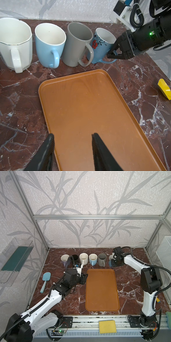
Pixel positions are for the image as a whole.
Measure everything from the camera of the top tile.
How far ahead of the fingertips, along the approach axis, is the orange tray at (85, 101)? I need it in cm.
19.2 cm
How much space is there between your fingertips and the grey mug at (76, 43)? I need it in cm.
24.6 cm
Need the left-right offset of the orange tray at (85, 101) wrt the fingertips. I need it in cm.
right by 4.1 cm
